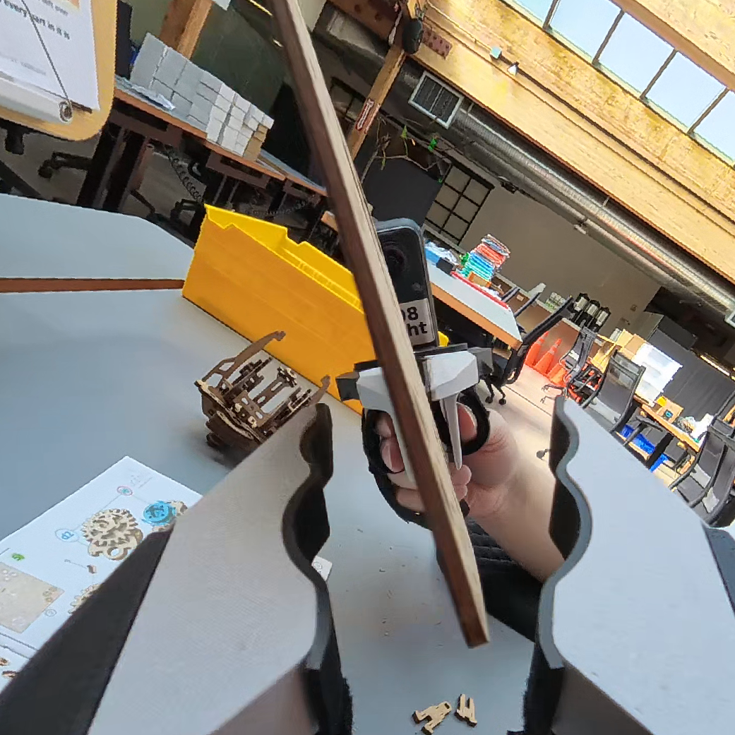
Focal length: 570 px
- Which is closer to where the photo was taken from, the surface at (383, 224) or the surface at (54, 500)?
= surface at (54, 500)
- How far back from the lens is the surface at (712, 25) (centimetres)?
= 377.3
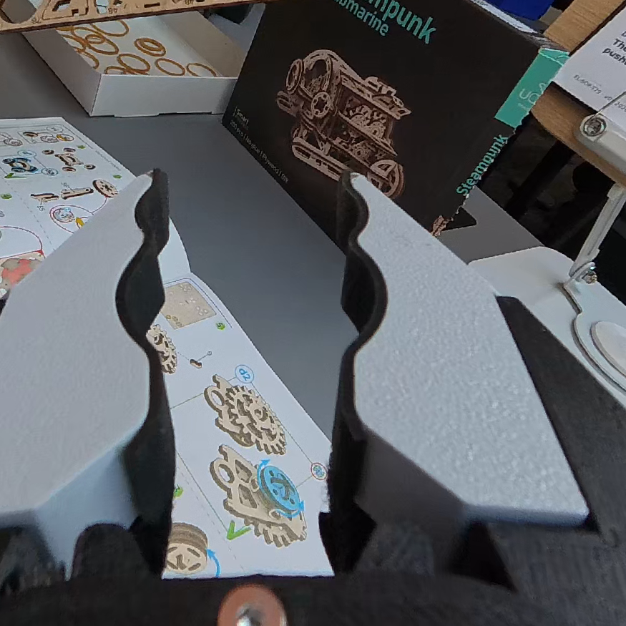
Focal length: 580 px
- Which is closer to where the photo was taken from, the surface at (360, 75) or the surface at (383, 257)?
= surface at (383, 257)
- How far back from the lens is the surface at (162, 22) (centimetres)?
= 53.0
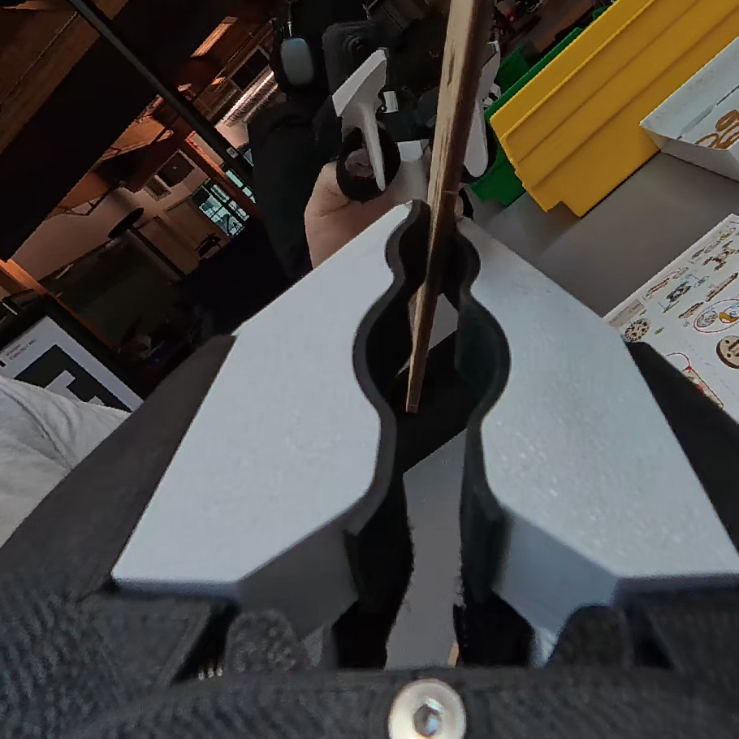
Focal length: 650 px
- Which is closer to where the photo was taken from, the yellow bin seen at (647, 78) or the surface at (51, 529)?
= surface at (51, 529)
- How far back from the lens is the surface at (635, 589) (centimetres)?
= 6.5
